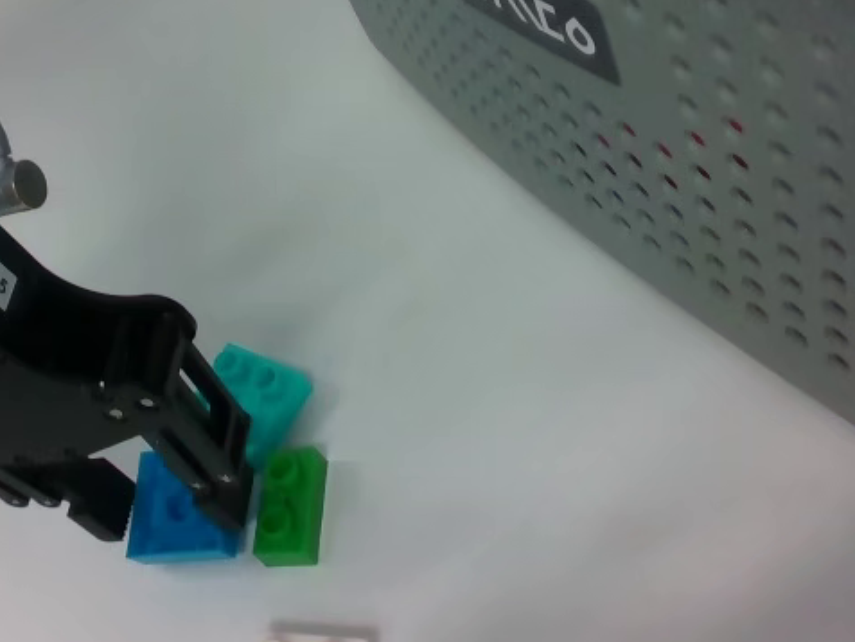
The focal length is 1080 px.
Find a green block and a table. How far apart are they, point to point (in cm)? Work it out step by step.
Green block: at (291, 506), depth ≈ 29.8 cm
Table: at (69, 51), depth ≈ 48.9 cm
Offset in the image plane ≈ 19.1 cm
Depth offset = 48.9 − 29.8 = 19.1 cm
Total distance = √(offset in the image plane² + depth offset²) = √(19.1² + 19.1²) = 27.0 cm
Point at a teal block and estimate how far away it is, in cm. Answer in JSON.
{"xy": [261, 394], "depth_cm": 32.3}
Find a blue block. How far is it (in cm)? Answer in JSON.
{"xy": [178, 515], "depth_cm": 30.7}
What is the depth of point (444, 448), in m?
0.298
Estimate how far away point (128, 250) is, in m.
0.398
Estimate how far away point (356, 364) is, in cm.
32.6
